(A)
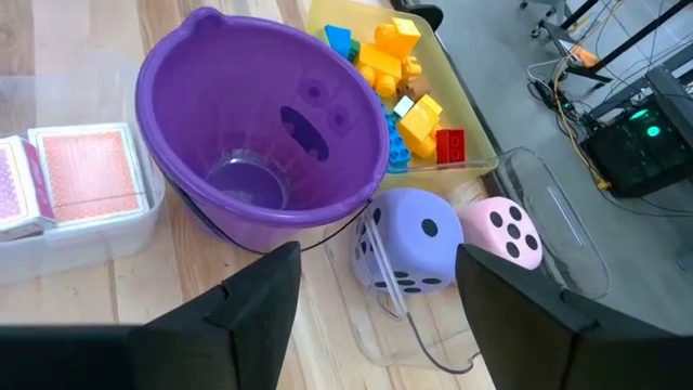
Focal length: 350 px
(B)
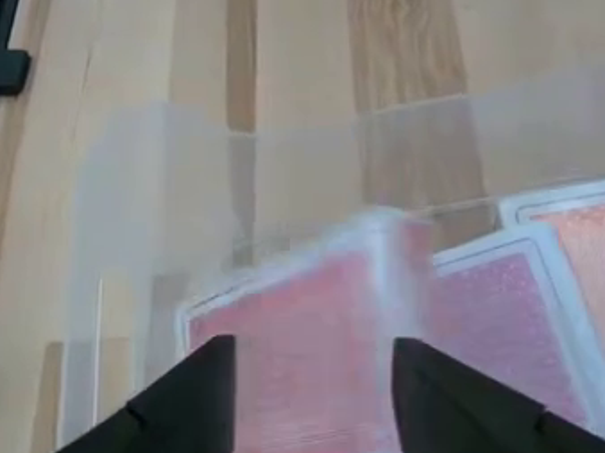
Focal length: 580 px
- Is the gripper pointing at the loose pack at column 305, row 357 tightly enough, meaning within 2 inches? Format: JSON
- {"result": true}
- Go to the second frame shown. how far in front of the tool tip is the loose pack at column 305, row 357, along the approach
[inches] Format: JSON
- {"result_in": 1.9}
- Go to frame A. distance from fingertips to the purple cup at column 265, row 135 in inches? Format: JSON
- {"result_in": 10.4}
